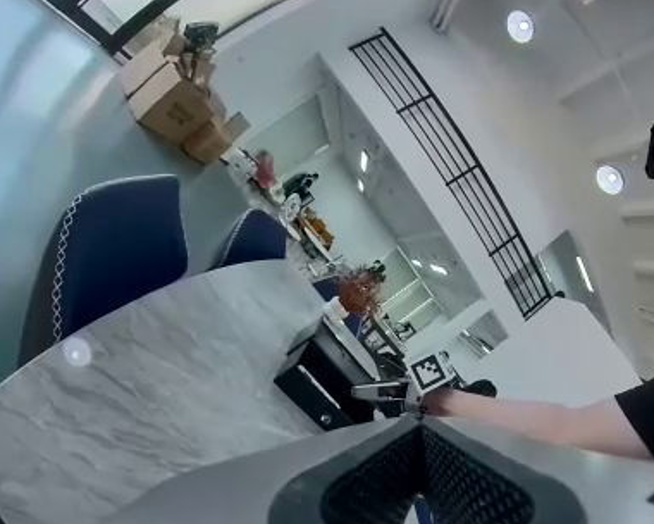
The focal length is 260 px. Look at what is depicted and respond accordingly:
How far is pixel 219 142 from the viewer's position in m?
3.292

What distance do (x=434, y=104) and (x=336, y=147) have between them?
2831 millimetres

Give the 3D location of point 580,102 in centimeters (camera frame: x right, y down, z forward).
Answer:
(401.5, -298.6, 272.9)

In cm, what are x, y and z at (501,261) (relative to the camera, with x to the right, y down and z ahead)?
(293.9, -6.5, 377.5)

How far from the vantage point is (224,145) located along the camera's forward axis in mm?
3438

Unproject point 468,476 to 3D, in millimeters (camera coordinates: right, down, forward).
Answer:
(40, 68, 58)

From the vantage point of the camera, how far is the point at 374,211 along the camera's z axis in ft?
20.668

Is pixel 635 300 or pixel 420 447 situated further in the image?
pixel 635 300

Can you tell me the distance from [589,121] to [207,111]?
5.719 metres

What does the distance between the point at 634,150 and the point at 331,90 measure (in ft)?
17.550

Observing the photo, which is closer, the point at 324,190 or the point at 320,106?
the point at 320,106

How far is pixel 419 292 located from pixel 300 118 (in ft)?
15.470

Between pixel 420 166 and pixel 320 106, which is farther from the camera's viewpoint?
pixel 320 106

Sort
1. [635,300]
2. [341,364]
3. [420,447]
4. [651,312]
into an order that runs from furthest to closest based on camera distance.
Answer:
1. [635,300]
2. [651,312]
3. [341,364]
4. [420,447]

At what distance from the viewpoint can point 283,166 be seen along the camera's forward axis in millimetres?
6220

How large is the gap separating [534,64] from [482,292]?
14.171 feet

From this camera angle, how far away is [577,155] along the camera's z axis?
3.188m

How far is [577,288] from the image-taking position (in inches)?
146.64

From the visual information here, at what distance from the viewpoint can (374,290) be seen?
101.1 cm

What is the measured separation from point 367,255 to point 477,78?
14.663 feet

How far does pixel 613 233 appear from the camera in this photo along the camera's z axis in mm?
3142

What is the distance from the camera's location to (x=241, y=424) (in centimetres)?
32.7

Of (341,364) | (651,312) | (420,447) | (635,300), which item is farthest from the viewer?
(635,300)
